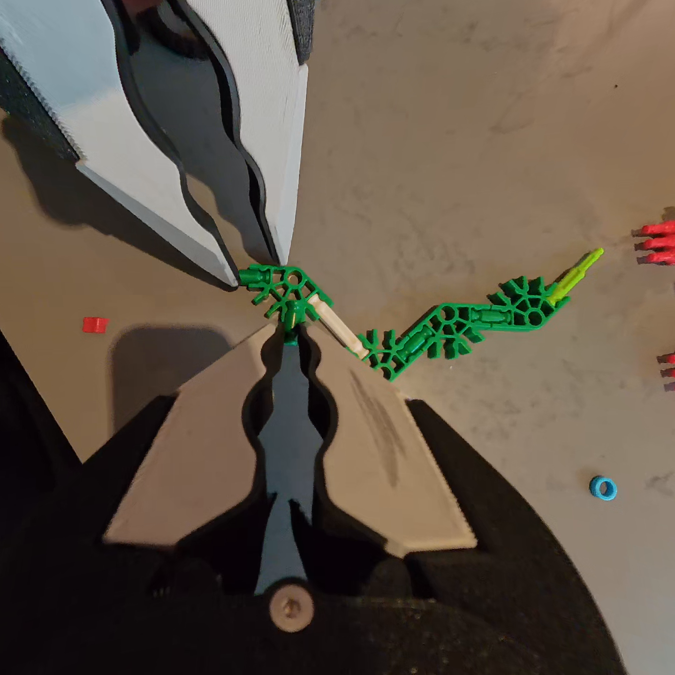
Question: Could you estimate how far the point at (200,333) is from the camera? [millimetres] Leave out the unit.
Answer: 152

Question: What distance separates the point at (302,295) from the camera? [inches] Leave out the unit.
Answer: 6.3

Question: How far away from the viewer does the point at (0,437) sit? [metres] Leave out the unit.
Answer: 0.153

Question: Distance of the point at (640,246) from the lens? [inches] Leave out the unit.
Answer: 7.7

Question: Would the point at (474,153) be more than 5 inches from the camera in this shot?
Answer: yes

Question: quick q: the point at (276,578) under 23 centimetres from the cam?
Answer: yes

